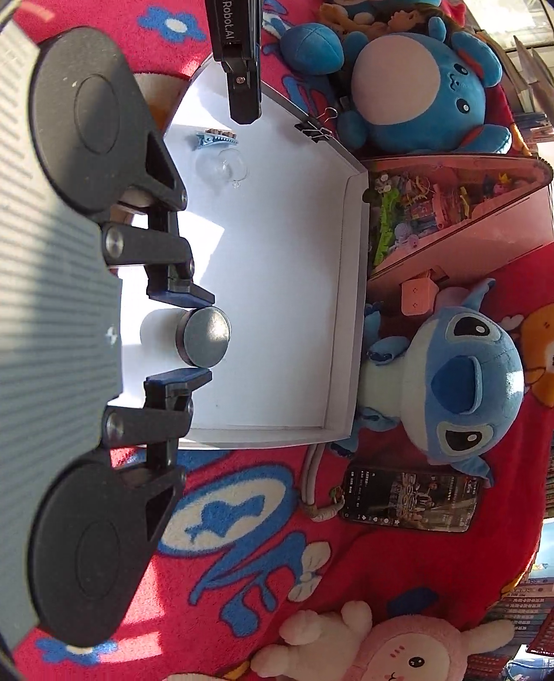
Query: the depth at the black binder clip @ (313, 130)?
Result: It's 27.2 cm away.
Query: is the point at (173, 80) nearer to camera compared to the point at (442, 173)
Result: yes
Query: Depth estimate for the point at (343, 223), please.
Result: Roughly 33.6 cm from the viewpoint.
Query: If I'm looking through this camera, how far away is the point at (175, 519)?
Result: 20.1 cm or so.
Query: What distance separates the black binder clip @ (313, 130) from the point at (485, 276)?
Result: Looks like 25.0 cm.
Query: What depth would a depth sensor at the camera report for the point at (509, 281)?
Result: I'd say 30.0 cm.
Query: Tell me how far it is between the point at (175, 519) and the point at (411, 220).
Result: About 35.8 cm apart.
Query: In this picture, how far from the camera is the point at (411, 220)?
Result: Roughly 30.7 cm.
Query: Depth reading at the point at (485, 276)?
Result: That's 31.2 cm.
